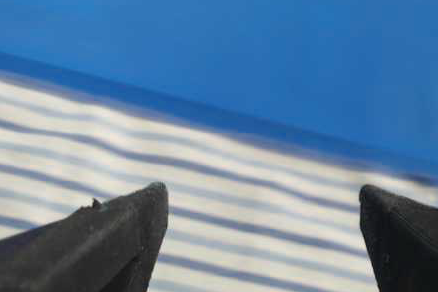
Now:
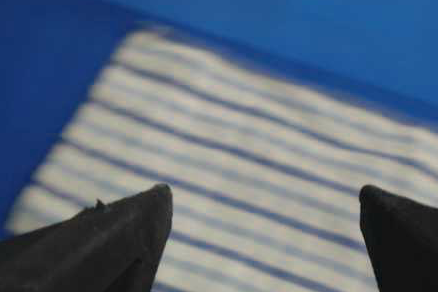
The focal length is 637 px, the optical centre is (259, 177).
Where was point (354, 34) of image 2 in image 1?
[35, 18]
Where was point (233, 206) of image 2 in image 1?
out of view
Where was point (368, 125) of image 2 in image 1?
[47, 106]
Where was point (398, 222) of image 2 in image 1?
on the gripper
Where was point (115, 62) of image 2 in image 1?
out of view
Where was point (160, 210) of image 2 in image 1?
on the gripper
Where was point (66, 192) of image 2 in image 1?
out of view
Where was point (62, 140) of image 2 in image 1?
out of view
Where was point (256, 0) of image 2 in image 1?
out of view
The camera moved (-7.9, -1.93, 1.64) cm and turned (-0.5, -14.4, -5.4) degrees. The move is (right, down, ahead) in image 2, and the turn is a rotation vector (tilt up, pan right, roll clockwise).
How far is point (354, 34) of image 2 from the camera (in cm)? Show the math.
In image 1: (35, 18)
Lens distortion: small
With the camera's turn undone = (35, 18) rotated by (0.5, 14.4, 5.4) degrees = (218, 8)
Shift in x = 218 − 354 = -136 px
Pixels from centre = 218 − 259 = -41 px
Depth = (focal length × move right − pixels from centre × move ahead) / shift = (637 × (-7.9) − (-41) × 1.64) / (-136) = (-5032.3 − (-67.24)) / (-136) = -4965.06 / (-136) = 36.5 cm
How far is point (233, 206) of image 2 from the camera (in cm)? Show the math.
In image 1: out of view, so can't triangulate
Depth ≈ 31.3 cm
